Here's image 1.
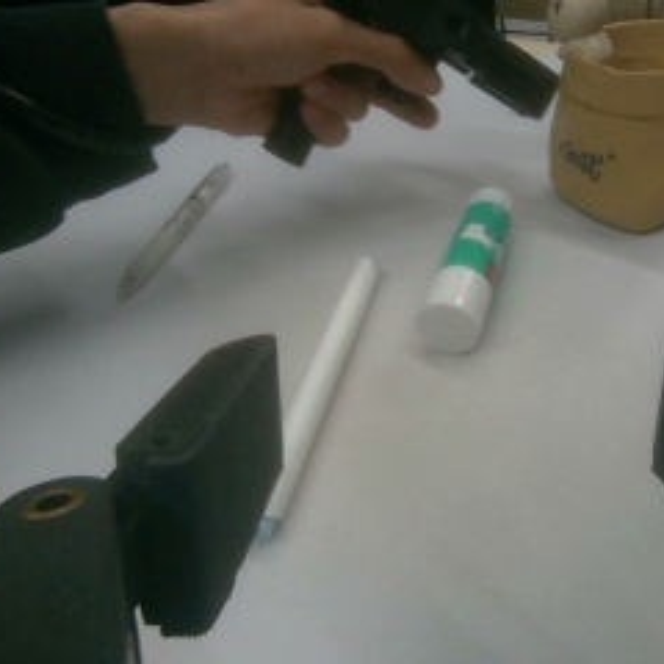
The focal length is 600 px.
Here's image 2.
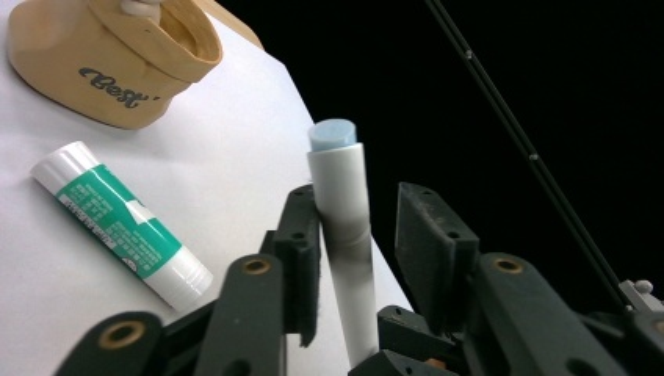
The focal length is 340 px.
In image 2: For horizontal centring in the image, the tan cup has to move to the right.
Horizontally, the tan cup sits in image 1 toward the right.
